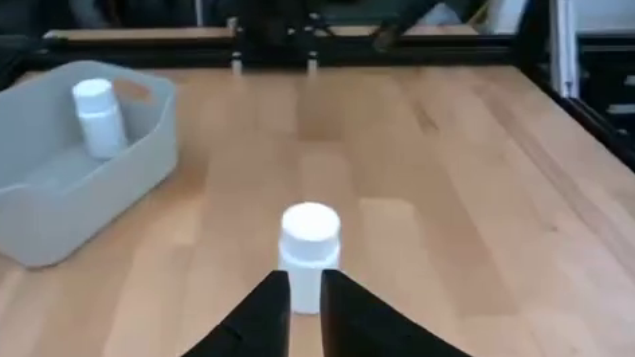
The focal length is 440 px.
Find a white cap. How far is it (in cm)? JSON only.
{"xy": [93, 93], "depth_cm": 40.2}
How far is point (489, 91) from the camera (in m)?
0.56
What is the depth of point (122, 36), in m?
0.72
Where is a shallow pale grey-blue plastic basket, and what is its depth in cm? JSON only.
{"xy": [30, 193], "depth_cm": 28.9}
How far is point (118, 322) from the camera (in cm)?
29.5
